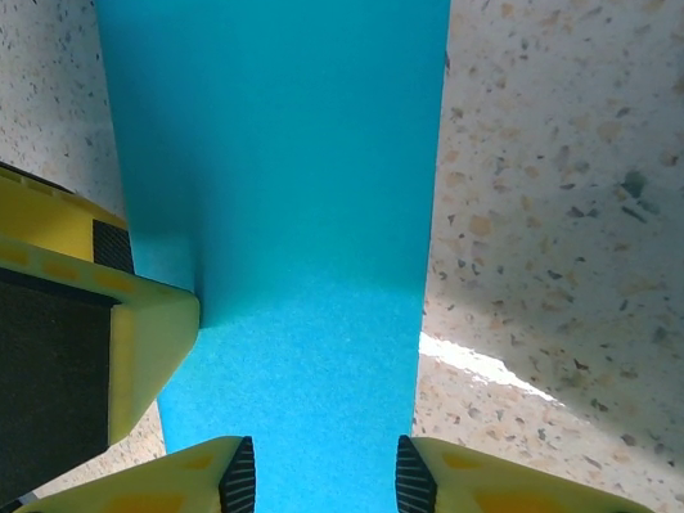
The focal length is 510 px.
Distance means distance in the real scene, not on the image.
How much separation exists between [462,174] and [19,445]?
10.4cm

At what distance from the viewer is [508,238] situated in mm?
98

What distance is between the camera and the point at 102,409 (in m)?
0.11

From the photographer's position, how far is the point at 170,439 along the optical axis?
196mm

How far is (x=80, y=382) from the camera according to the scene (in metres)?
0.10

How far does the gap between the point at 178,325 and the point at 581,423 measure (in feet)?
0.31

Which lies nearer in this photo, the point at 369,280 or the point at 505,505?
the point at 505,505

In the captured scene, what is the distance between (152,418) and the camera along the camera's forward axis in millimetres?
209

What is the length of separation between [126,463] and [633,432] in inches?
8.99

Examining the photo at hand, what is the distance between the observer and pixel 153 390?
12.0 centimetres

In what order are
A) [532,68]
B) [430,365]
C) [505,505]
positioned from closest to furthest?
[505,505] → [532,68] → [430,365]

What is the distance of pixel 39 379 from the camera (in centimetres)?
9.5

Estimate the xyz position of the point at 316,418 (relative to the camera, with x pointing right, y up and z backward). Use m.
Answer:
(-0.007, -0.047, -0.143)

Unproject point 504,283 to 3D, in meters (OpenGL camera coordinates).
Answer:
(0.032, -0.005, -0.101)

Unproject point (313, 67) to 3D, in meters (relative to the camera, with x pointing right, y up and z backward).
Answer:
(-0.007, 0.042, -0.114)

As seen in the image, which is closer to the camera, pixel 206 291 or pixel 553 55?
pixel 553 55

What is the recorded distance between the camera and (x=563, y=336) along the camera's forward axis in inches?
3.80

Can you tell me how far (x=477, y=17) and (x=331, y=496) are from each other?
0.13m

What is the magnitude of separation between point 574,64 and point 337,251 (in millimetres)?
63

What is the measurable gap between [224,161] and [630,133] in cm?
9.6

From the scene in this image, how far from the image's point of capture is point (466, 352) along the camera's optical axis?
0.361 feet

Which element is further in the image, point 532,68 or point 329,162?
point 329,162

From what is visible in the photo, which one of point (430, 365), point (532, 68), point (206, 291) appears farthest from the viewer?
point (206, 291)
